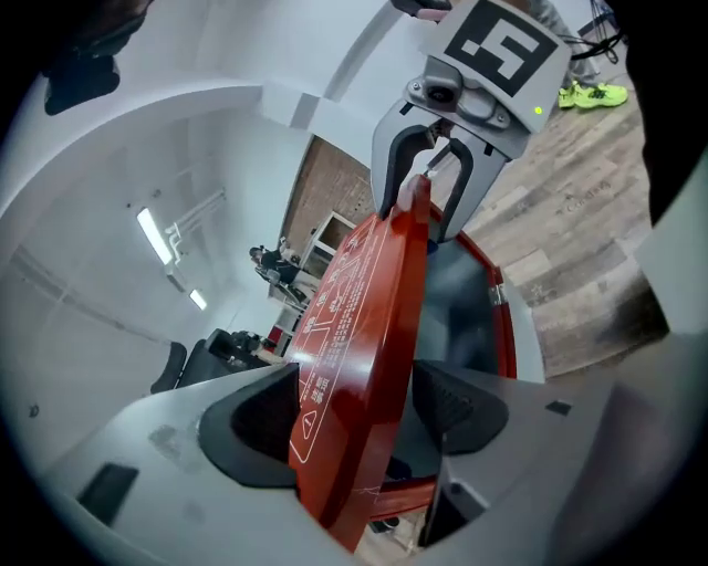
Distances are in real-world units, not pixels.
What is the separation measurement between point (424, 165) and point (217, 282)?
6172mm

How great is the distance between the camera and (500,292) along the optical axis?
0.226 m

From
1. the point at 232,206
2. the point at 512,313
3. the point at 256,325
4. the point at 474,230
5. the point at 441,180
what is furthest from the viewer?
the point at 256,325

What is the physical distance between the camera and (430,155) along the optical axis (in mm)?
1578

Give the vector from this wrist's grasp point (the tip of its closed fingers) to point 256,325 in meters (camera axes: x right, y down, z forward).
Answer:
(-3.437, 1.405, 4.897)

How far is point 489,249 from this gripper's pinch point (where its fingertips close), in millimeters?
789

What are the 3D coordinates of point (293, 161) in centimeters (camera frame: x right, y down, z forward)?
(-87.3, -161.9, 188.8)

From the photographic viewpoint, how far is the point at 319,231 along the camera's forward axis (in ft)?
7.067

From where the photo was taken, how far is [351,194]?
2243 mm

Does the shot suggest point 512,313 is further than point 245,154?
No

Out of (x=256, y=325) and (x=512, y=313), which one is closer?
(x=512, y=313)

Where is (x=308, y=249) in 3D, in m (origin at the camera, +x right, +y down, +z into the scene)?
(-0.696, -0.452, 2.227)

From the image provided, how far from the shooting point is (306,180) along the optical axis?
2195 mm

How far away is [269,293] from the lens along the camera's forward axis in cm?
525.9

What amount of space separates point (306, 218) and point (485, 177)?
3.015 metres

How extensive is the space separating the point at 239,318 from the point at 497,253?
20.953 ft

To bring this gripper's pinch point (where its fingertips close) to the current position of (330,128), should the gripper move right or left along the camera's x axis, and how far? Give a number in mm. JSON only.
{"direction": "left", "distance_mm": 324}

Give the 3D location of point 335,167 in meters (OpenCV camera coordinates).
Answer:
(-0.307, -1.534, 1.974)

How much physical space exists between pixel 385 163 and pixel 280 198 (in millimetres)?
2864

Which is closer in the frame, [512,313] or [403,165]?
[403,165]

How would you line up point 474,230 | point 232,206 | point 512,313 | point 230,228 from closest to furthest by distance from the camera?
point 512,313 < point 474,230 < point 232,206 < point 230,228

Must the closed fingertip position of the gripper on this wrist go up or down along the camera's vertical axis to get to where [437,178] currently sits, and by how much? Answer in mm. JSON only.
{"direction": "up", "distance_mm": 1098}

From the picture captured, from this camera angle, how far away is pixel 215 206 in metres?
2.363

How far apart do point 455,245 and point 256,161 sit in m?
2.910

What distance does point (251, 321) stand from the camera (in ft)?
16.424

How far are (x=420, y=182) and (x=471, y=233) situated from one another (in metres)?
0.796

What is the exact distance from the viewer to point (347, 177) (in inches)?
80.91
